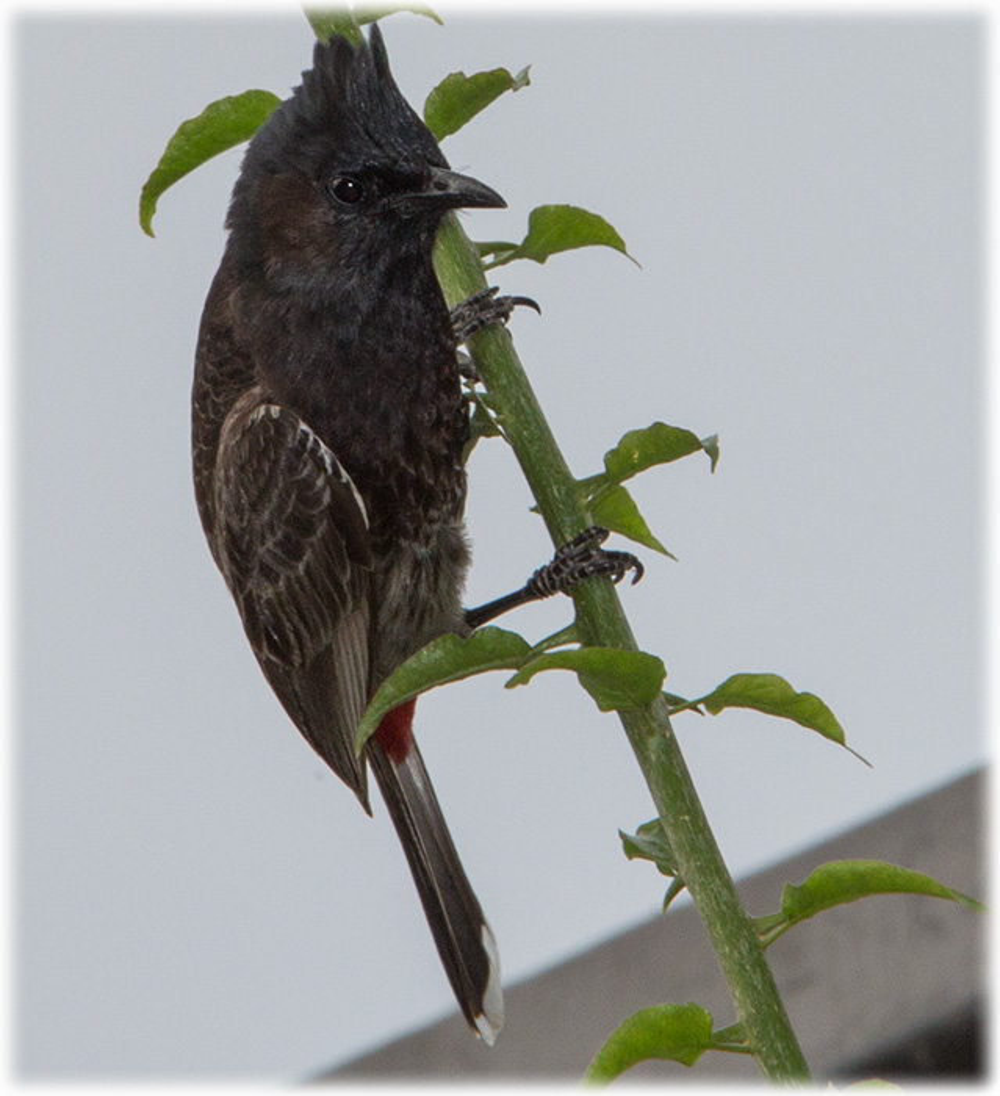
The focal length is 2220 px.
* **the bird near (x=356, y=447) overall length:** 21.3 centimetres
